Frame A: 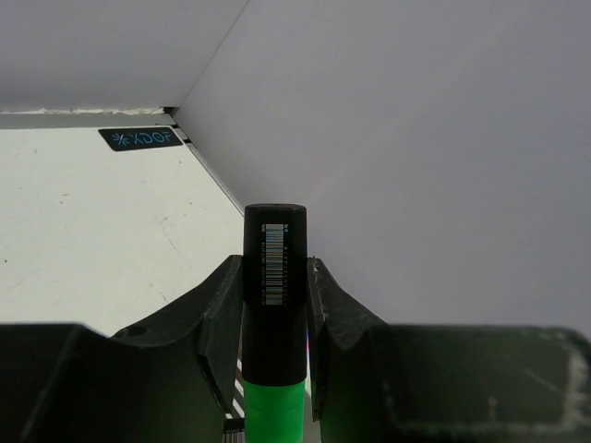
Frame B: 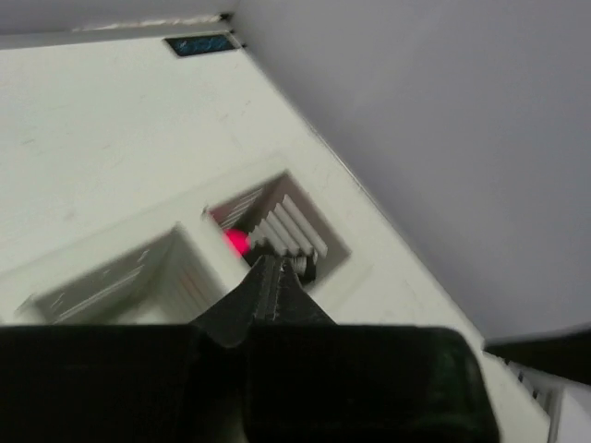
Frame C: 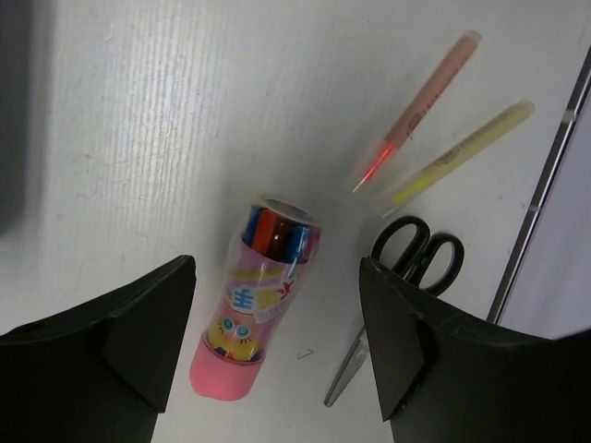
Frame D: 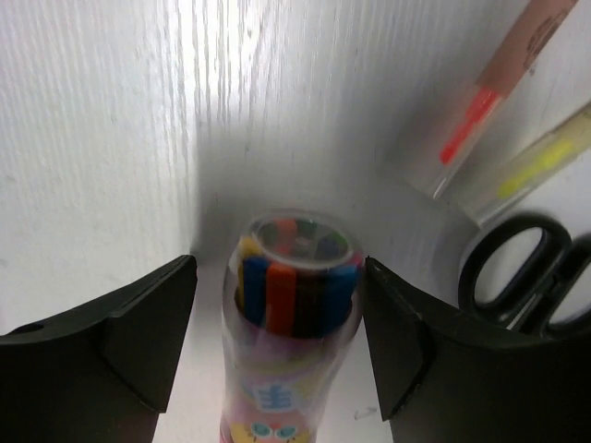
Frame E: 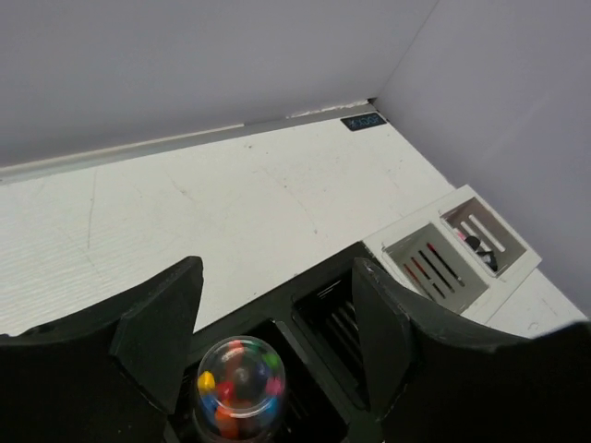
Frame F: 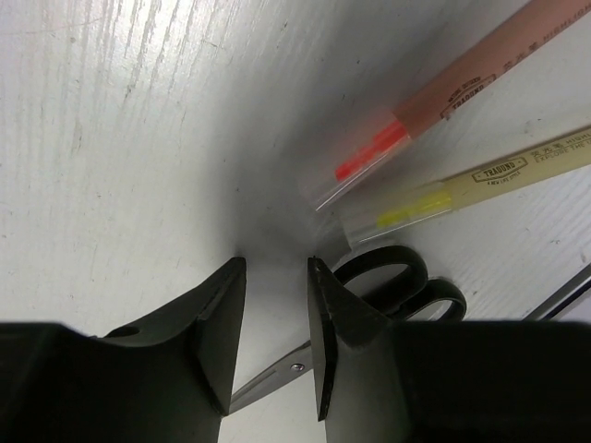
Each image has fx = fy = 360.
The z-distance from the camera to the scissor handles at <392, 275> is 155 mm.
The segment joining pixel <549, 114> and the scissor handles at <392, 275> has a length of 80 mm.
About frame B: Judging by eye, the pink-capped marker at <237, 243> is 209 mm from the camera.
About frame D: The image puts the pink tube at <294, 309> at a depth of 109 mm.
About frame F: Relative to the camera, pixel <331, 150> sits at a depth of 122 mm.
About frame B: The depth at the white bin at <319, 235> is 255 mm.
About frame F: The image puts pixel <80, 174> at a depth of 124 mm.
